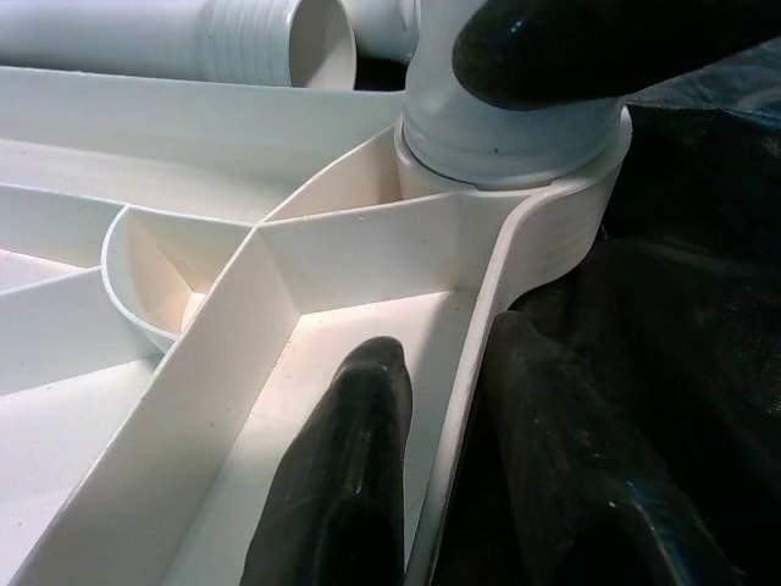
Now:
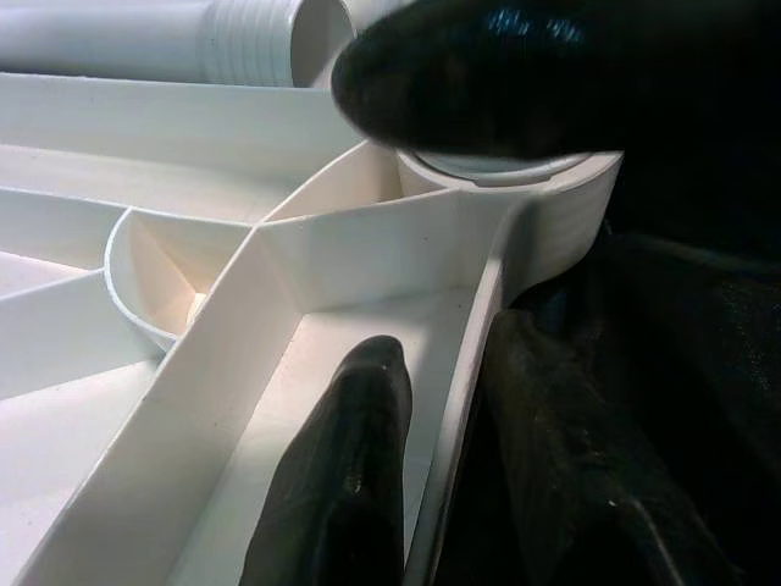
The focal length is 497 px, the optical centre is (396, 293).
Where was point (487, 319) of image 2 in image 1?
[488, 321]
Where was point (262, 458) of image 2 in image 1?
[260, 459]
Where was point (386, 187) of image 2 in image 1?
[386, 189]
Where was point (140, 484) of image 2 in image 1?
[137, 485]
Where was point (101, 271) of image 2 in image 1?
[98, 269]
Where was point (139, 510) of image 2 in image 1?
[135, 512]
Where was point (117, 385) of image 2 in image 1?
[109, 385]
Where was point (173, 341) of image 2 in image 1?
[172, 340]
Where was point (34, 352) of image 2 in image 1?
[24, 351]
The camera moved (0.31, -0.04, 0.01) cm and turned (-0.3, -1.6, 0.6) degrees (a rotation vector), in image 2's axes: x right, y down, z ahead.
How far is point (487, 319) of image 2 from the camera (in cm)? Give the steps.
In image 1: (488, 321)
Lens distortion: small
Without the rotation = (488, 321) rotated by (0.3, 1.6, -0.6) degrees = (503, 317)
Parallax in x = 503 - 487 = 16 px
Pixels from centre = 503 - 396 = 107 px
Depth = (focal length * move right - pixels from centre * move ahead) / parallax = (497 * 0.31 - 107 * 0.01) / 16 = (154.07 - 1.07) / 16 = 153 / 16 = 9.6 cm
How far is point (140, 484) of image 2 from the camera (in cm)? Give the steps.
In image 1: (137, 485)
Lens distortion: small
Without the rotation = (137, 485) rotated by (0.3, 1.6, -0.6) degrees = (157, 482)
Parallax in x = 157 - 140 = 17 px
Pixels from centre = 157 - 396 = -239 px
Depth = (focal length * move right - pixels from centre * move ahead) / parallax = (497 * 0.31 - (-239) * 0.01) / 17 = (154.07 - (-2.39)) / 17 = 156.46 / 17 = 9.2 cm
